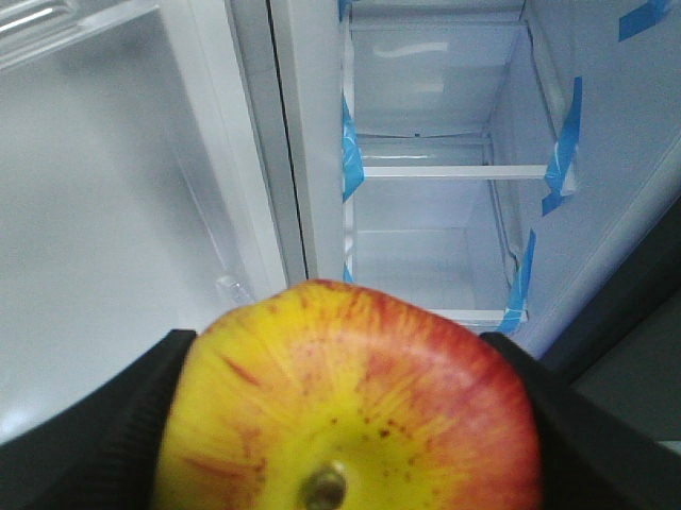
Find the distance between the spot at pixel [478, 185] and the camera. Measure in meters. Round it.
About 1.08 m

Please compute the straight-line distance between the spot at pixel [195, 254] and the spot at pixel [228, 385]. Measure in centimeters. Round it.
About 33 cm

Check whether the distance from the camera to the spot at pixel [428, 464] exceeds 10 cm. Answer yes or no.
No

